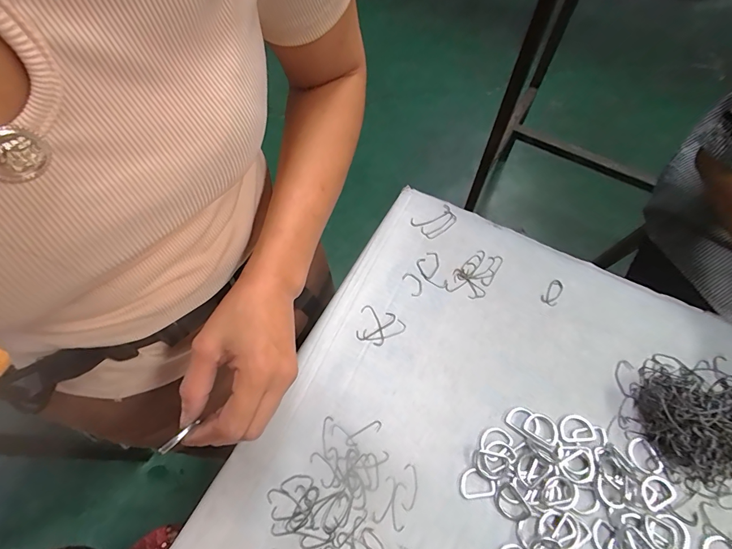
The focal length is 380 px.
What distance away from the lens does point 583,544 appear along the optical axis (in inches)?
13.61

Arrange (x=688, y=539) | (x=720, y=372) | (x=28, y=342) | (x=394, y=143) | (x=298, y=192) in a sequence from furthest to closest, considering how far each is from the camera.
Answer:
(x=394, y=143) > (x=720, y=372) > (x=688, y=539) > (x=298, y=192) > (x=28, y=342)

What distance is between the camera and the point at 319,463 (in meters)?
0.386

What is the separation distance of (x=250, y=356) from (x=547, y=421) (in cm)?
31.3

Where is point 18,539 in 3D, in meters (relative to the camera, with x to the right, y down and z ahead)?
(-0.945, 0.719, 1.026)

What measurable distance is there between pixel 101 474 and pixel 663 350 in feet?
4.623

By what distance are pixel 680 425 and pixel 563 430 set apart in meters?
0.100

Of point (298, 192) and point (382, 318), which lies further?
point (382, 318)

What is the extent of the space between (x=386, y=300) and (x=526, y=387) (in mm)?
178

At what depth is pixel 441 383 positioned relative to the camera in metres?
0.409

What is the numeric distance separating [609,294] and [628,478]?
0.190 m

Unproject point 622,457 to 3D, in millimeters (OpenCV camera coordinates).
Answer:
(250, 178, 368)

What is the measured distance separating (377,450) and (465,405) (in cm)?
10.4

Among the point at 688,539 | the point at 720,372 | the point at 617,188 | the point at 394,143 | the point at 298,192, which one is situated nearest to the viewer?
the point at 298,192

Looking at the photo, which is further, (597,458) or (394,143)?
(394,143)

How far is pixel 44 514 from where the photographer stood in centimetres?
107.0

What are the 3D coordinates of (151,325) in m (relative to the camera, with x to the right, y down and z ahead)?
(-0.155, 0.037, 0.272)

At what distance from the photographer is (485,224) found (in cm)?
48.7

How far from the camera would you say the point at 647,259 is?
541mm

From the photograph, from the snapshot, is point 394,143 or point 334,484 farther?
point 394,143

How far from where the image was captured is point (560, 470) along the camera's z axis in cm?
36.5

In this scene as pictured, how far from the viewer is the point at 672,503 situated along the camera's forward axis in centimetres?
35.5

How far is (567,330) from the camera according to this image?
0.422 metres
